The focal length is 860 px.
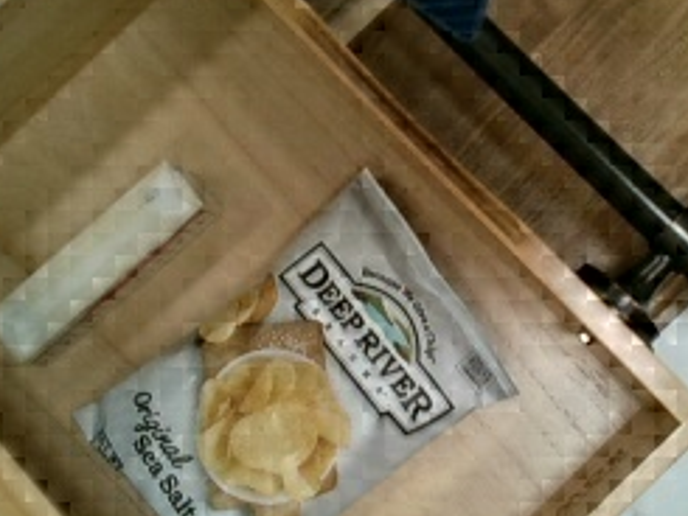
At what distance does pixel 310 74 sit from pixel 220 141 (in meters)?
0.058

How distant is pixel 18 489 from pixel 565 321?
25.1 centimetres

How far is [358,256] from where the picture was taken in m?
0.417

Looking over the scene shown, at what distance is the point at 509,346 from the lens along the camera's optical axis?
0.425 m

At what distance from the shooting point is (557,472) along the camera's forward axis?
41.5 centimetres

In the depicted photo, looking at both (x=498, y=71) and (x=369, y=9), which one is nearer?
(x=498, y=71)

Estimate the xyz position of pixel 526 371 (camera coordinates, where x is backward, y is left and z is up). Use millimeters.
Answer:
(-423, -90, -56)

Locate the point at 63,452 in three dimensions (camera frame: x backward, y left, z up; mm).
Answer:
(-455, 140, -98)

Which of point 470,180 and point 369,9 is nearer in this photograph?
point 470,180

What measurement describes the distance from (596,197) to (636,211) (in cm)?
7.2

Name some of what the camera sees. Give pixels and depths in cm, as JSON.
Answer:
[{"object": "black metal bar handle", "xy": [607, 178], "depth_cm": 36.9}, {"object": "glossy chip bag", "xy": [307, 388], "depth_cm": 40.1}]

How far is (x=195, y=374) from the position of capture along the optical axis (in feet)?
1.363

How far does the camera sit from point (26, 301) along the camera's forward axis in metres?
0.436

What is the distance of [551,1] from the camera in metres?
0.450

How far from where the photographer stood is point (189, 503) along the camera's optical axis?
404 mm

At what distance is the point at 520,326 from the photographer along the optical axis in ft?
1.397

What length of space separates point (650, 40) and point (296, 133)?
19.1 cm
